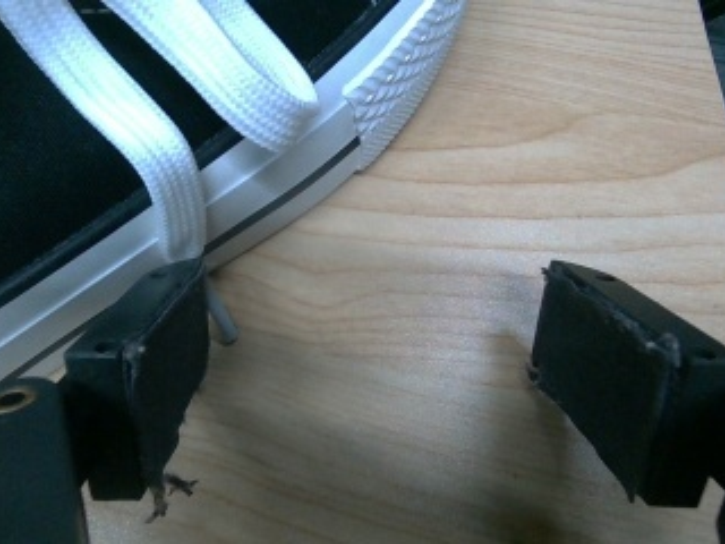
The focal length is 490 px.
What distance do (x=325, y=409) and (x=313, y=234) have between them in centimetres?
4.2

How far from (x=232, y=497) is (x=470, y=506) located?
0.05m

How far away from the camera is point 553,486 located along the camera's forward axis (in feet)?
0.32

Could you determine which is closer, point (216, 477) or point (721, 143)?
point (216, 477)

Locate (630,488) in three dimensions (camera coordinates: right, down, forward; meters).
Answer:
(0.037, 0.030, 0.071)

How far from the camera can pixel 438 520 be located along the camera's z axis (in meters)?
0.09

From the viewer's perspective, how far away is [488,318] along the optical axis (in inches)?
4.43

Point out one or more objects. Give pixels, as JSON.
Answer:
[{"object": "lace", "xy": [173, 184]}]

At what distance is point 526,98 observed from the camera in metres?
0.14

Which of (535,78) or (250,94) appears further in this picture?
(535,78)

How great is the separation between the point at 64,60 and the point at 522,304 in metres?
0.10

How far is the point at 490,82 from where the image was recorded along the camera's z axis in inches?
5.82

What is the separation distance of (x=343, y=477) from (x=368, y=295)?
0.04 m

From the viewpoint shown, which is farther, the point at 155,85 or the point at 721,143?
the point at 721,143

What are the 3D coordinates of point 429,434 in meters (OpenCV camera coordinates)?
(0.013, 0.033, 0.101)

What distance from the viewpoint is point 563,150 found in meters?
0.14

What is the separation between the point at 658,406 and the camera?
0.07 metres

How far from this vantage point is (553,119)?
0.14 m
